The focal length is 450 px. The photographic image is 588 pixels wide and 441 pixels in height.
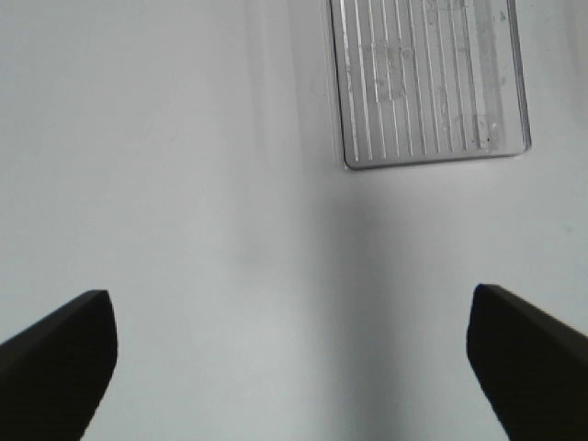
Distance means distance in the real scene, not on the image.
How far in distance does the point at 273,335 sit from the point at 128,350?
0.114 meters

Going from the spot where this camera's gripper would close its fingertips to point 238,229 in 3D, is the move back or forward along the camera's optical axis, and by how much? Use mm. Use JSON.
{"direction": "forward", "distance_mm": 244}

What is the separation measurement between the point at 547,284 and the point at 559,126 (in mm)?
127

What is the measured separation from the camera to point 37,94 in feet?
1.229

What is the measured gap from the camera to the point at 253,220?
366 mm

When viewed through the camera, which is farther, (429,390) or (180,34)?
(180,34)

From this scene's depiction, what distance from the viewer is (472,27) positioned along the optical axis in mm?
376

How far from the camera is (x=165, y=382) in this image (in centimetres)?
35.5

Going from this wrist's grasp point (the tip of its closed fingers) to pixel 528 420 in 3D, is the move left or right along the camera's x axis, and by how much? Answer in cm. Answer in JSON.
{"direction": "right", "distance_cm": 5.0}

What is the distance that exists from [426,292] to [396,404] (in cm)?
8.9

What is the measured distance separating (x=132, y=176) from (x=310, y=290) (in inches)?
6.72

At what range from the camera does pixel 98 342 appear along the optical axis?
0.360 ft

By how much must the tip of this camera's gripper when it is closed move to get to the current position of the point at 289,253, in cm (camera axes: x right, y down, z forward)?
(-0.2, 1.1, 24.2)

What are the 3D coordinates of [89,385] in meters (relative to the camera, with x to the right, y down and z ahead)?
(-0.047, 0.043, 0.106)

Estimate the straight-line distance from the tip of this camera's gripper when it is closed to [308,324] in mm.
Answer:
246

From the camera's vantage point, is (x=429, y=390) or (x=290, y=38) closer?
(x=429, y=390)

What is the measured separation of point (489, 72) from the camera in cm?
37.3

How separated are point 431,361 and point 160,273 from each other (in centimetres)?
22.3

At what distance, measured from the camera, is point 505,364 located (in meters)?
0.104

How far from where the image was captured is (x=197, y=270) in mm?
362

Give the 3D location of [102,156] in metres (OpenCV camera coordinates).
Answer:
(-0.154, -0.035, 0.370)

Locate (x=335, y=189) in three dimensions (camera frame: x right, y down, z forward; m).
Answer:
(0.035, -0.009, 0.367)

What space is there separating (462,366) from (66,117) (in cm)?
37.2

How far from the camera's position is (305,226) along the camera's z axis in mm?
365
